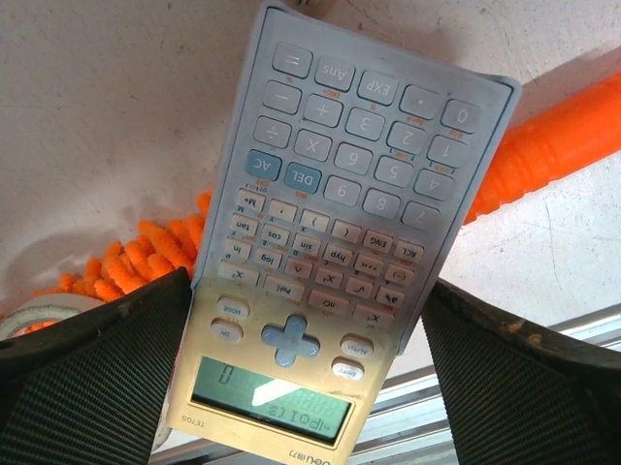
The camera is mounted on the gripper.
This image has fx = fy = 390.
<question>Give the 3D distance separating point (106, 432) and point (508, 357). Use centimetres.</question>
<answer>approx. 9.4 centimeters</answer>
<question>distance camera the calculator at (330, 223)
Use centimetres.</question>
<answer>approx. 12.3 centimeters</answer>
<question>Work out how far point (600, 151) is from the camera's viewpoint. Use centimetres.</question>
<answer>approx. 12.8 centimeters</answer>
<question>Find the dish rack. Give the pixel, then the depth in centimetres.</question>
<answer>not visible</answer>
